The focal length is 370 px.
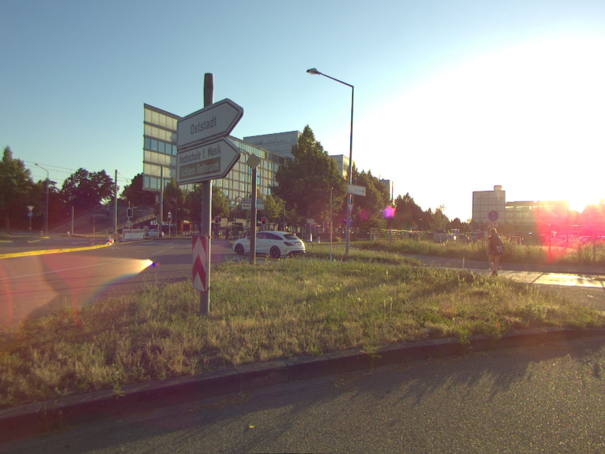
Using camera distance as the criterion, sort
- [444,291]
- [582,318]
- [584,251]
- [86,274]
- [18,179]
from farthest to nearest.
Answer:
1. [18,179]
2. [584,251]
3. [86,274]
4. [444,291]
5. [582,318]

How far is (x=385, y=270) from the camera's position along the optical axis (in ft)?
36.3

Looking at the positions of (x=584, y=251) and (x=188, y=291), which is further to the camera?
(x=584, y=251)

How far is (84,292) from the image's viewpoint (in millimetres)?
7484

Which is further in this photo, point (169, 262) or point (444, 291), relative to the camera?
point (169, 262)

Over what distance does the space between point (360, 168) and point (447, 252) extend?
46.7 meters

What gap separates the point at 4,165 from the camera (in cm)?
5385

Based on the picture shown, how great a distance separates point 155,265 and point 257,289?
6.59m

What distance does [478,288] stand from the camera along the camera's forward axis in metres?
8.23

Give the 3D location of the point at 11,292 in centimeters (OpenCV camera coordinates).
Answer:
(-577, 124, 714)

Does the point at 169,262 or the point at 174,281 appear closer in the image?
the point at 174,281

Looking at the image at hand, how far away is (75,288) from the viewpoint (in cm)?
790

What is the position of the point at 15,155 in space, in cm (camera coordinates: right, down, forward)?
(-4424, -1062, 5583)

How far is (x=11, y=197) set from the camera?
53.9m

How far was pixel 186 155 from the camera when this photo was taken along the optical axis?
17.7ft

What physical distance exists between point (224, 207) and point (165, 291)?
6491cm

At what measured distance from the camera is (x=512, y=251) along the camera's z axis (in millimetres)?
21226

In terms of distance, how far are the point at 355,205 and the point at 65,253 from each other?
47.6m

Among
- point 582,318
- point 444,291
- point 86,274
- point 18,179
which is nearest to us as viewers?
point 582,318

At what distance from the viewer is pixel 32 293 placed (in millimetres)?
7119

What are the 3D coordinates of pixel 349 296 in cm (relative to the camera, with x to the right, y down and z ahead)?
(86, 123, 694)

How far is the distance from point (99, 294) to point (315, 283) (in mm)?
4570

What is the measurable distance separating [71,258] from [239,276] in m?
8.05
